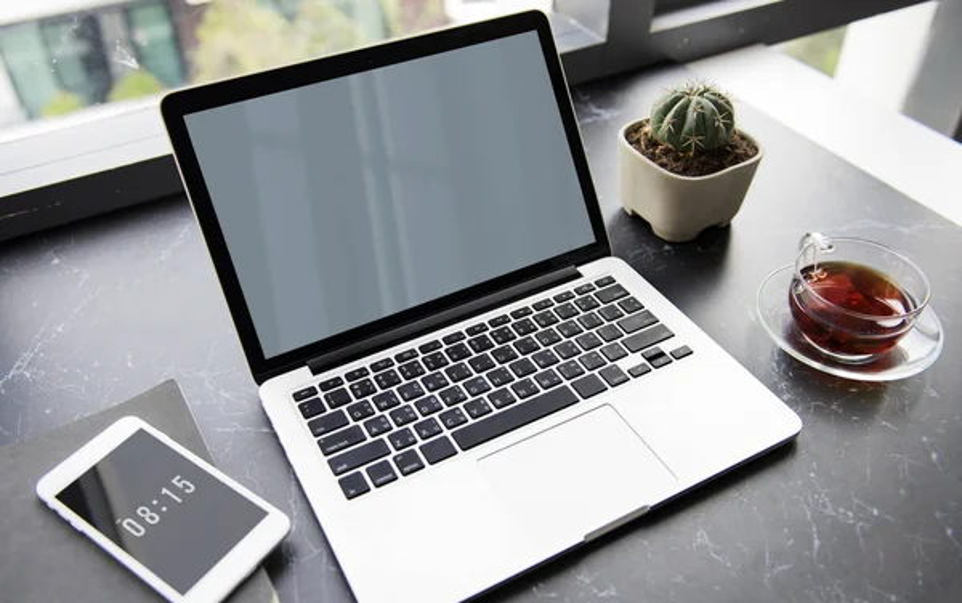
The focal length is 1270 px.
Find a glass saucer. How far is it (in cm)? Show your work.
Pixel: (874, 371)
Opposite edges: (755, 310), (933, 361)
Span in pixels = √((933 − 755)² + (361 − 310)²) = 185 px
True span ≈ 13.6 cm
Distance from the camera = focal length × true span / span in pixels = 1270 × 13.6 / 185 = 93.4 cm
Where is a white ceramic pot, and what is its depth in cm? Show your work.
Pixel: (682, 193)
Opposite edges: (621, 186), (743, 198)
Span in pixels = √((743 − 621)² + (198 − 186)²) = 123 px
True span ≈ 9.7 cm
Distance from the camera = focal length × true span / span in pixels = 1270 × 9.7 / 123 = 100.2 cm
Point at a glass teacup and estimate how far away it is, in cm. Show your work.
Pixel: (855, 297)
Opposite edges: (792, 278), (917, 316)
Span in pixels = √((917 − 792)² + (316 − 278)²) = 131 px
True span ≈ 9.6 cm
Distance from the camera = focal length × true span / span in pixels = 1270 × 9.6 / 131 = 93.1 cm
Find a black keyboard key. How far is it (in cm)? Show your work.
Pixel: (513, 417)
Opposite edges: (454, 440), (573, 393)
Span in pixels = √((573 − 454)² + (440 − 393)²) = 128 px
True span ≈ 8.6 cm
Distance from the camera = focal length × true span / span in pixels = 1270 × 8.6 / 128 = 85.3 cm
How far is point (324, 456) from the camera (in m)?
0.84
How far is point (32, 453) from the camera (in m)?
0.83
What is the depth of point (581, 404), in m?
0.87
